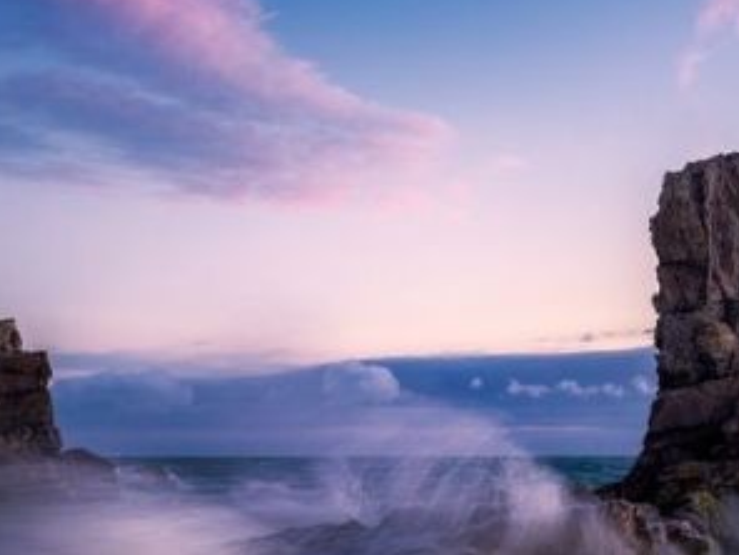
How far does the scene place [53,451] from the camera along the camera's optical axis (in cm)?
5408

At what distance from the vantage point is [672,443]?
29.5 meters

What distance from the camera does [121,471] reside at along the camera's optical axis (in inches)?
2367

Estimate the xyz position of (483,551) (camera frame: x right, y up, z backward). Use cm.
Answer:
(153, -369, -1557)

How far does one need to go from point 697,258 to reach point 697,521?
39.0ft

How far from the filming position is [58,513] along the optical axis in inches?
1561

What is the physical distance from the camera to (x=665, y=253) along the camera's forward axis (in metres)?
31.7

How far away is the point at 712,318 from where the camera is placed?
30.0 m

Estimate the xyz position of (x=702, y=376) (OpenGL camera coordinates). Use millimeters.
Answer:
(8425, -2524, -29603)

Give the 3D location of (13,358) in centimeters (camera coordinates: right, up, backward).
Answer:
(-1647, -383, -5462)

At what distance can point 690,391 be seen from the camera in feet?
97.4

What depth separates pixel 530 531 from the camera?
51.6ft

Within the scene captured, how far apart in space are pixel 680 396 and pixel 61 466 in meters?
32.5

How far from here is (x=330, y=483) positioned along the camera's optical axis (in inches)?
1610
